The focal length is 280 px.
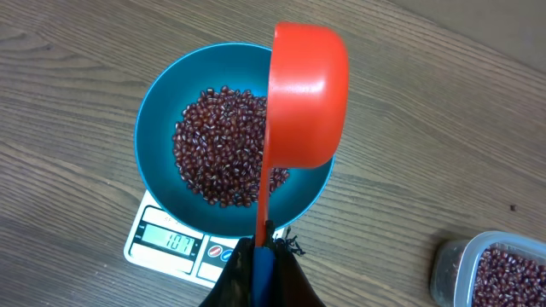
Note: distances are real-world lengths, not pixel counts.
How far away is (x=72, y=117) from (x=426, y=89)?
452 millimetres

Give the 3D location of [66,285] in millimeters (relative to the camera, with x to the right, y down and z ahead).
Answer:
(-211, 137, 283)

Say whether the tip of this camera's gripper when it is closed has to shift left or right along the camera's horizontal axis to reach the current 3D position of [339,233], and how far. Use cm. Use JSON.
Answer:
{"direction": "right", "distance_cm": 8.4}

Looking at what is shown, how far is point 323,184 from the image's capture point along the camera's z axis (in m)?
0.23

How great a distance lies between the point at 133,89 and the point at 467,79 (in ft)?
1.49

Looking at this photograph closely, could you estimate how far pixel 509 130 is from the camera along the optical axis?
0.39 metres

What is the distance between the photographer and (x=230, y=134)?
280 mm

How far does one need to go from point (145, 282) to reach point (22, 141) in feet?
0.67

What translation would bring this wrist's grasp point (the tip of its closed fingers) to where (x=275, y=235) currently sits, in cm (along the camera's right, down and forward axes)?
(0.5, 5.5, 20.4)

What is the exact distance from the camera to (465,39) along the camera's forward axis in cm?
40.8

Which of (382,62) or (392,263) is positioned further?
(382,62)

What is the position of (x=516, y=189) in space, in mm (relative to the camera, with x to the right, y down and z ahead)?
(339, 52, 378)

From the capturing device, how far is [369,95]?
370 mm

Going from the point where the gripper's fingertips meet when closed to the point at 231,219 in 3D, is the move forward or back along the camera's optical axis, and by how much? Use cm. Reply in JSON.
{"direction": "forward", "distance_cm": 16.2}

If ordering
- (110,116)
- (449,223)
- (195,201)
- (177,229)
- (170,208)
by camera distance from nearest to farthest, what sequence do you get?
(170,208) → (195,201) → (177,229) → (110,116) → (449,223)

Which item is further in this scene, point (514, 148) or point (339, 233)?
point (514, 148)

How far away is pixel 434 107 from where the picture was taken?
38.1cm

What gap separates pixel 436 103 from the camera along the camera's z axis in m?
0.38

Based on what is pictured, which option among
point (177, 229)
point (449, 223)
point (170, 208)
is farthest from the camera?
point (449, 223)

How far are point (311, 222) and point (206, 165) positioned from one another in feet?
0.47

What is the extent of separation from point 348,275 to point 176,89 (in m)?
0.28

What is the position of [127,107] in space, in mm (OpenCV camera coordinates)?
(-167, -53, 321)

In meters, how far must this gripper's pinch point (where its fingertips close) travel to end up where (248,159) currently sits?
0.19

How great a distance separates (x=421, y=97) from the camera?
38.1 cm

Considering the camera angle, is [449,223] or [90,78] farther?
[449,223]

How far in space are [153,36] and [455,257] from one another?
17.14 inches

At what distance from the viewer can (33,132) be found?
0.30 metres
